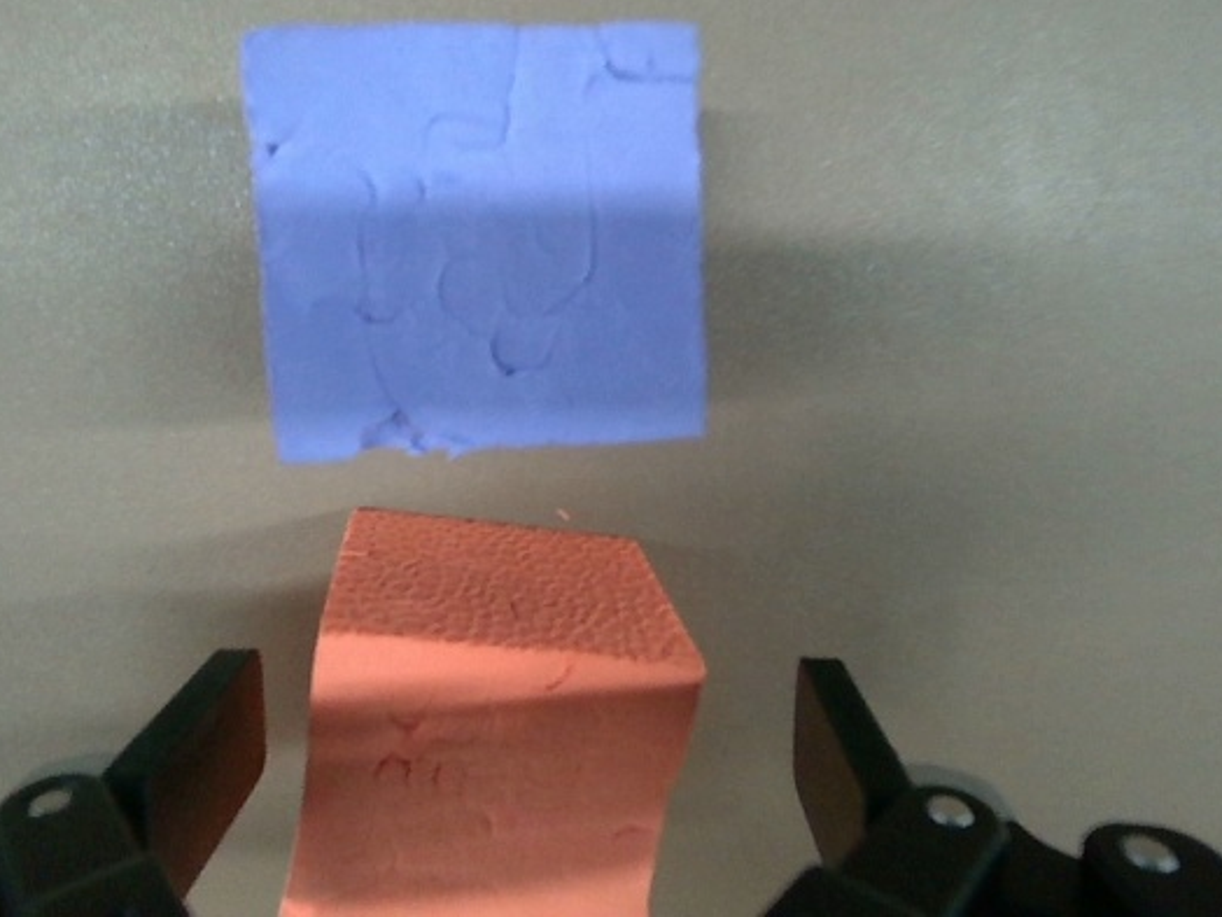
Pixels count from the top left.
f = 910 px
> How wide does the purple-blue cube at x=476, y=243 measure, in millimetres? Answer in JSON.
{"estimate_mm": 60}
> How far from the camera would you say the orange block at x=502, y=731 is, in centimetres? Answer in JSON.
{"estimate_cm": 13.6}
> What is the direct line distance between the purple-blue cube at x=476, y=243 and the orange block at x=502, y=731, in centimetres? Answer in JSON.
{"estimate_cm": 7.3}
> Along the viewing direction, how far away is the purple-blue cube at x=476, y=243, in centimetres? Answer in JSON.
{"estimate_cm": 12.4}
